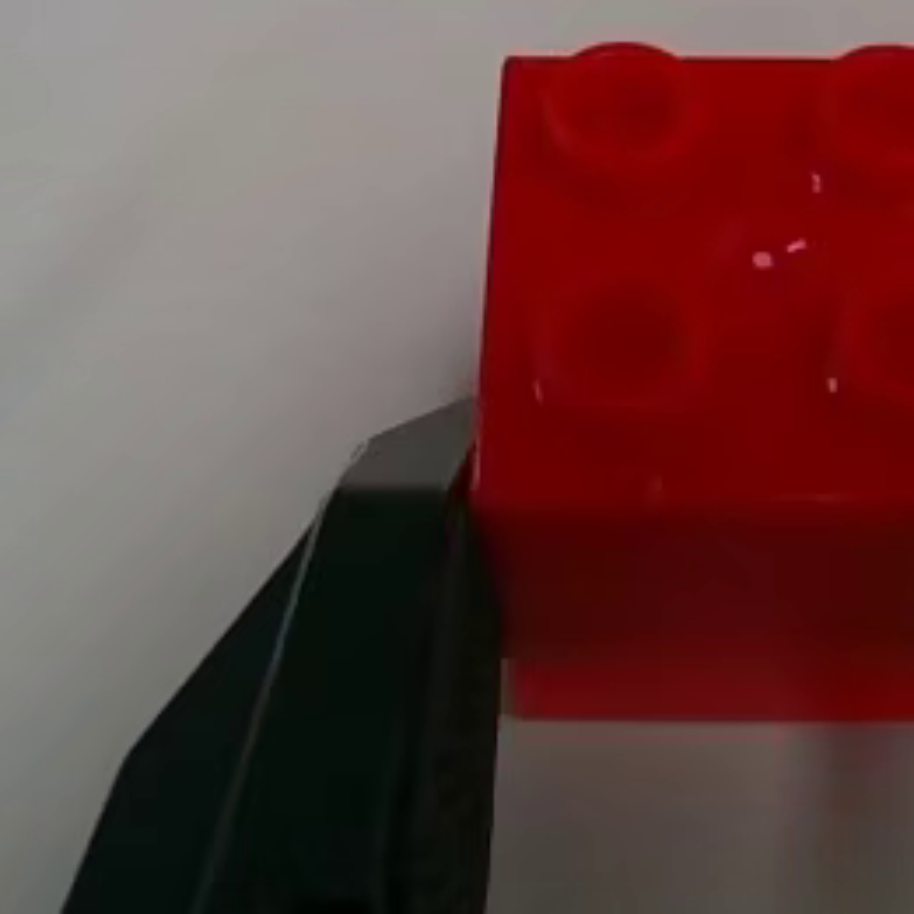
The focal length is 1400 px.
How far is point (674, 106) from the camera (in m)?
0.083
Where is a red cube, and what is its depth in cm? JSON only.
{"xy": [775, 471], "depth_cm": 7.3}
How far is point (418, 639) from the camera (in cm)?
6.4
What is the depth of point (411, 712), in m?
0.062
